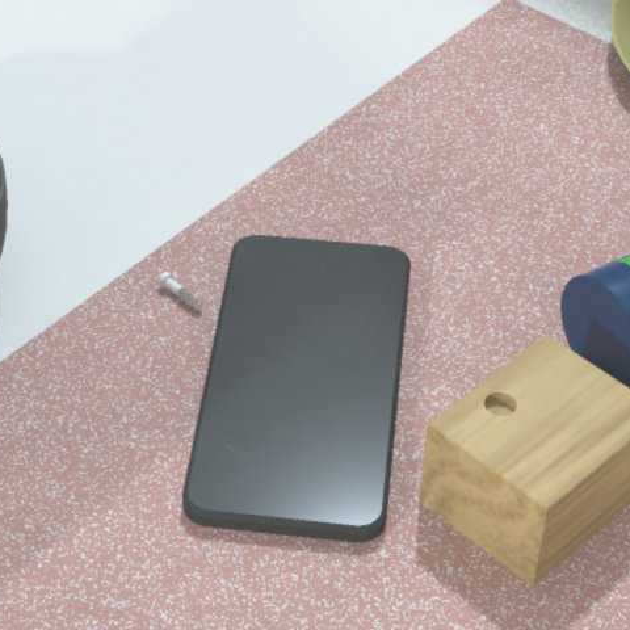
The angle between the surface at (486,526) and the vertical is 0 degrees.
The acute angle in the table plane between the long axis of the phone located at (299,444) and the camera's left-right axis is 84 degrees.
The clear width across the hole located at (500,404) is 1.1 centimetres.
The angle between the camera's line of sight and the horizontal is 44 degrees.
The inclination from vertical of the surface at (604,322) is 0 degrees.
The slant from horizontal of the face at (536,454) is 0 degrees.
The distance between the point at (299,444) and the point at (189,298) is 8.8 centimetres.
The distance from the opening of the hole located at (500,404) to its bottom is 0.4 centimetres.
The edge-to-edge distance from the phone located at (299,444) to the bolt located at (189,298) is 0.7 centimetres.
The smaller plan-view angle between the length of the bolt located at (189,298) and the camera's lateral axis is 45 degrees.
